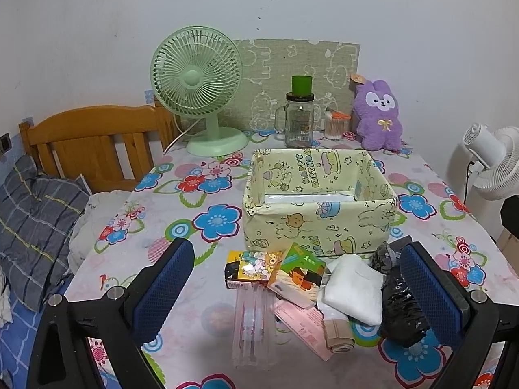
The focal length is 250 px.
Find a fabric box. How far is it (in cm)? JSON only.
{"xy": [353, 226], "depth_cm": 30.8}
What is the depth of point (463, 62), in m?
0.693
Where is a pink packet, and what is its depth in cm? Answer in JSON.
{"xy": [304, 322], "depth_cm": 23.9}
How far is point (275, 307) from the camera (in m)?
0.258
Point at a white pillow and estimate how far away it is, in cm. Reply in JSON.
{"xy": [103, 206], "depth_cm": 55.0}
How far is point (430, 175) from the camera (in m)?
0.556
